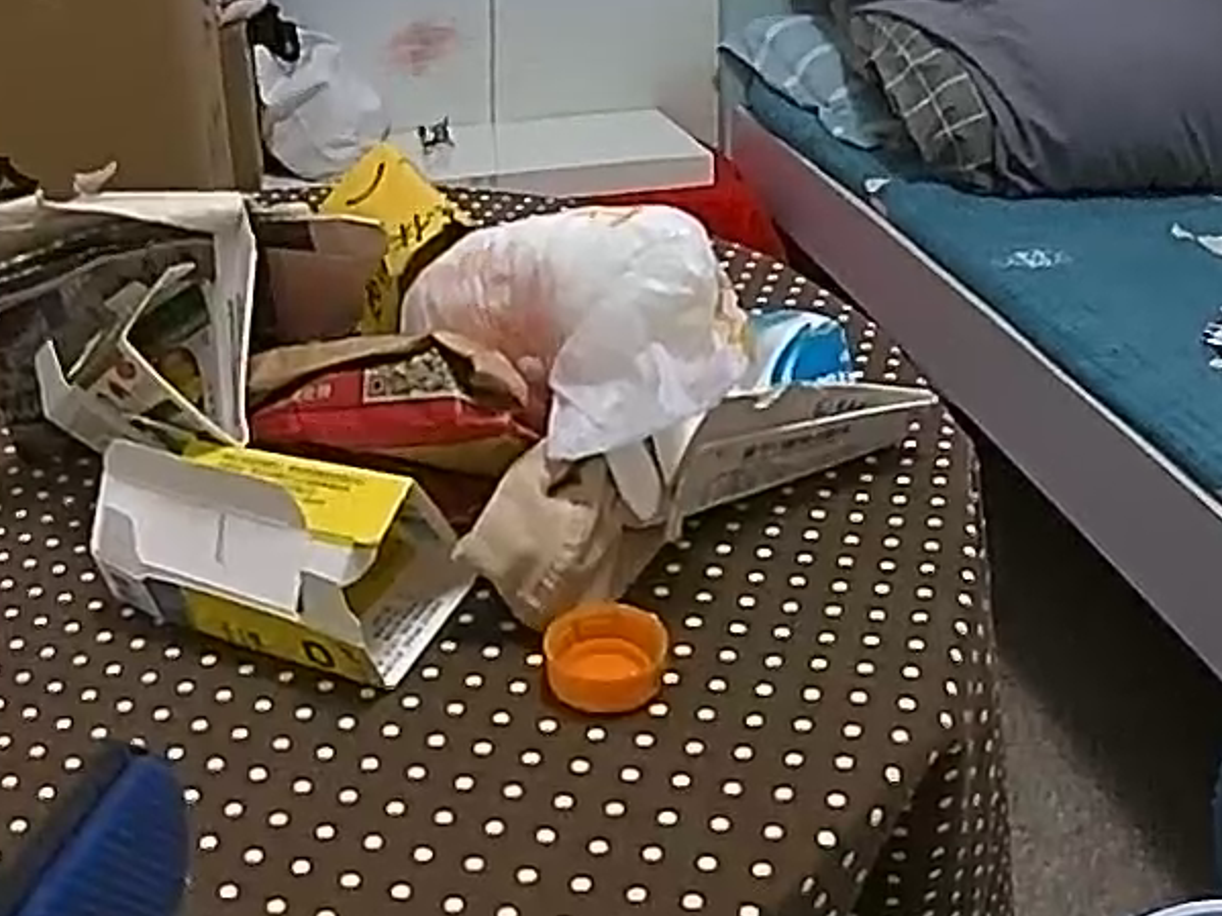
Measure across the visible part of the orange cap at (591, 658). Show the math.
Physical size: about 3.1 cm
Endpoints: (541, 658), (668, 658)
Size in the image = 668 - 541 = 127 px
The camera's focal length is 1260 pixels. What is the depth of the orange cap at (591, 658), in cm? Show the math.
Depth = focal length * physical size / size in the image = 1260 * 3.1 / 127 = 30.8 cm
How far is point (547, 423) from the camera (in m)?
0.327
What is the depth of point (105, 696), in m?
0.290
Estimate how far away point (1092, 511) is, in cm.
110.7
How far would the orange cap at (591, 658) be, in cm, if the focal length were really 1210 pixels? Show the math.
Depth = focal length * physical size / size in the image = 1210 * 3.1 / 127 = 29.5 cm
